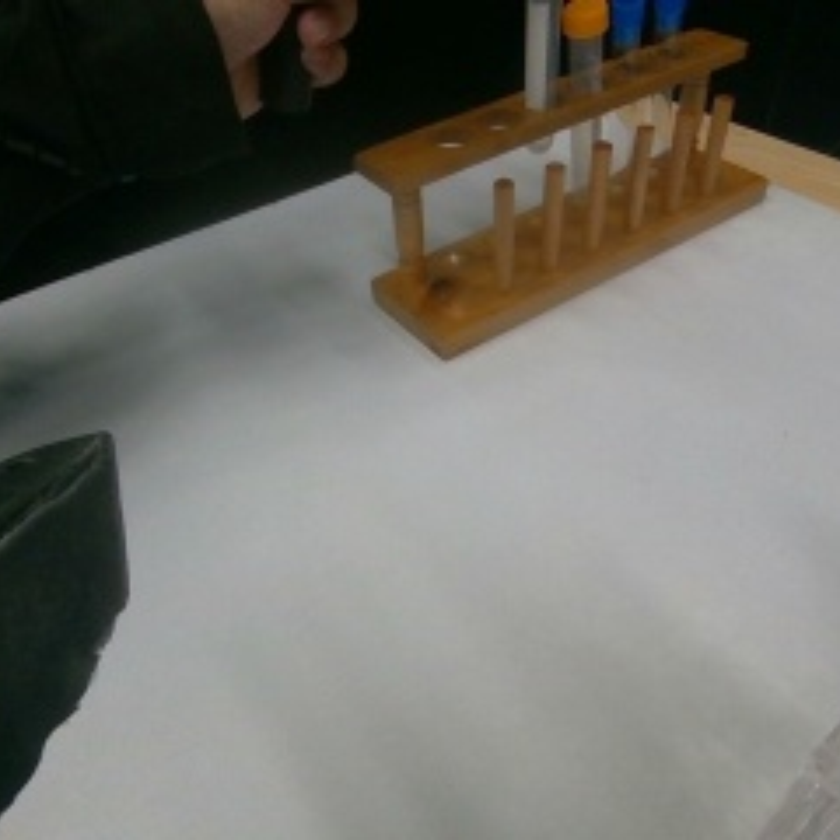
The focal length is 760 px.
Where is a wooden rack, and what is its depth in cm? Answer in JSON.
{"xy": [460, 292], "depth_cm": 38.9}
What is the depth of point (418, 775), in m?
0.230
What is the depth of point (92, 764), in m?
0.240
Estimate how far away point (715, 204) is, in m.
0.431
